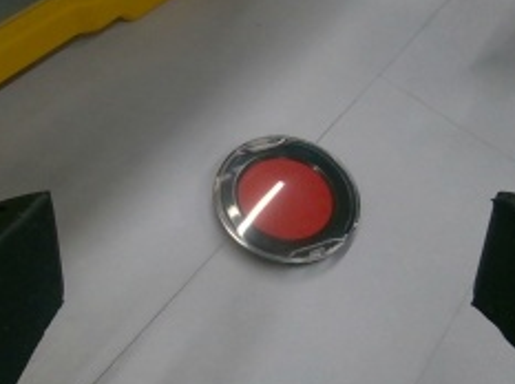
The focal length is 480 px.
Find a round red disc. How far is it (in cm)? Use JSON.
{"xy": [286, 195], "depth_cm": 20.3}
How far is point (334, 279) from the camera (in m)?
0.197
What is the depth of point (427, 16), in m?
0.284
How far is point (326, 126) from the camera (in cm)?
23.4
